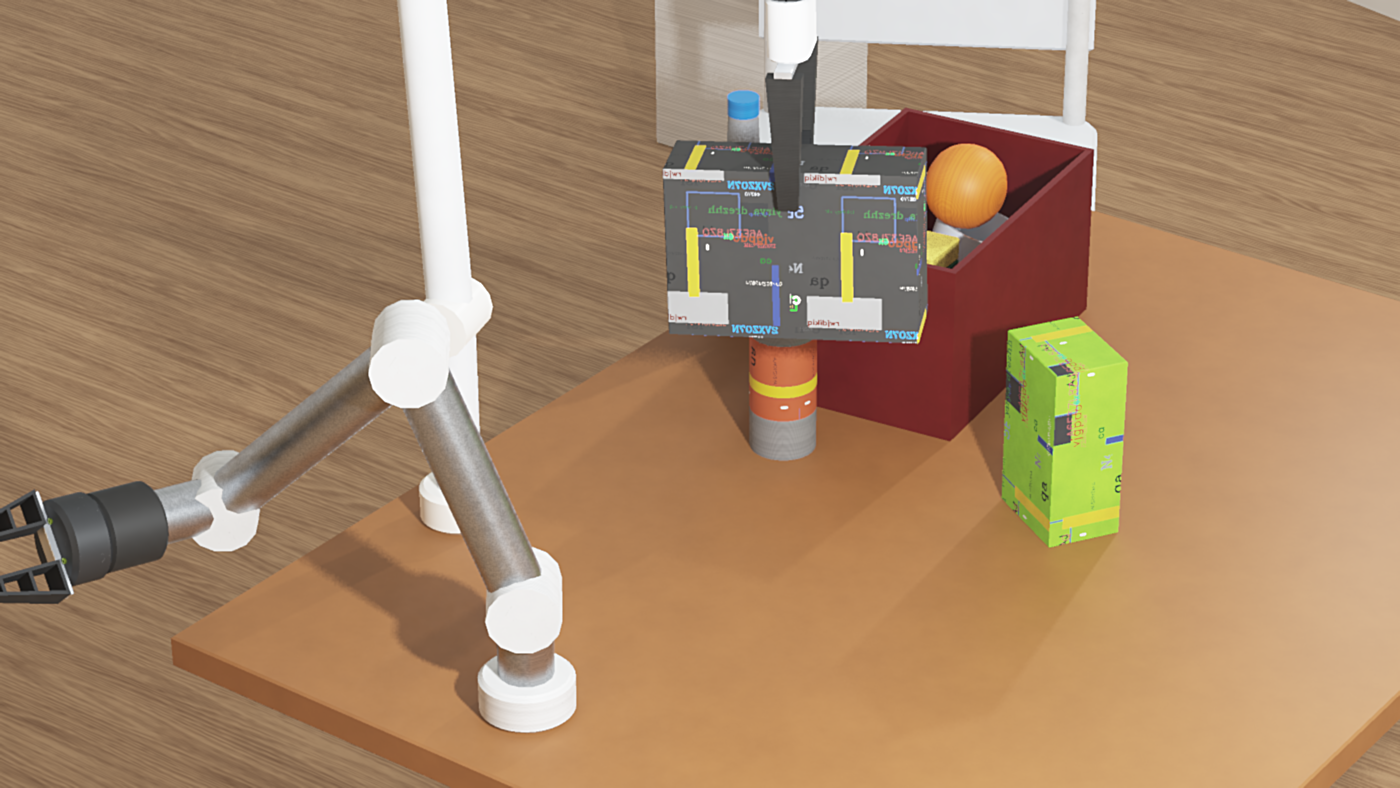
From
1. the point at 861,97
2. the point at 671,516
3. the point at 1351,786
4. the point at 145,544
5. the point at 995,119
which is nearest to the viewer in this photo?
the point at 145,544

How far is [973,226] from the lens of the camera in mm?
3433

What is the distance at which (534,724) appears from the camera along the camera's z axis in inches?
114.33

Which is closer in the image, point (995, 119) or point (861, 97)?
point (995, 119)

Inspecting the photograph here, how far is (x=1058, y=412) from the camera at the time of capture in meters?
3.10

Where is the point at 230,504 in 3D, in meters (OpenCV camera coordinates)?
(-0.381, 0.090, 2.975)

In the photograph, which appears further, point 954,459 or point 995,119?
point 995,119

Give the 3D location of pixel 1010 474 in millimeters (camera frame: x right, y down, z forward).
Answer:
(271, 70, 3204)

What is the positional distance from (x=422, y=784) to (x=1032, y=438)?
1251mm

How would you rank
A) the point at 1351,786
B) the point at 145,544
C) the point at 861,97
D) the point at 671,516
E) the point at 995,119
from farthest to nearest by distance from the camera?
the point at 861,97, the point at 995,119, the point at 1351,786, the point at 671,516, the point at 145,544

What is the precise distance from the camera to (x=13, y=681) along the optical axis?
4.36 m

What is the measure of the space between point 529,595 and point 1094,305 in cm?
90.5

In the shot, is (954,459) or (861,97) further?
(861,97)

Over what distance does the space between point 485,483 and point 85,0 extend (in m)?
3.58

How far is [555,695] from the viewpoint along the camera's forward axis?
2.90 meters

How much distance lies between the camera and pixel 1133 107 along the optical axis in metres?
5.80

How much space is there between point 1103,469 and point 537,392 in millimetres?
1929

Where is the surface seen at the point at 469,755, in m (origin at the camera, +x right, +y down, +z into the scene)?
(-0.181, 0.284, 2.885)

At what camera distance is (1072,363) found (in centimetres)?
309.7

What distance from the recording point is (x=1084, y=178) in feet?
11.37

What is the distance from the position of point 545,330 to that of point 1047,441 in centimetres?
209.3

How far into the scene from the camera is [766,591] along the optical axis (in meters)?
3.10

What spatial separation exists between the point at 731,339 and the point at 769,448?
0.23m
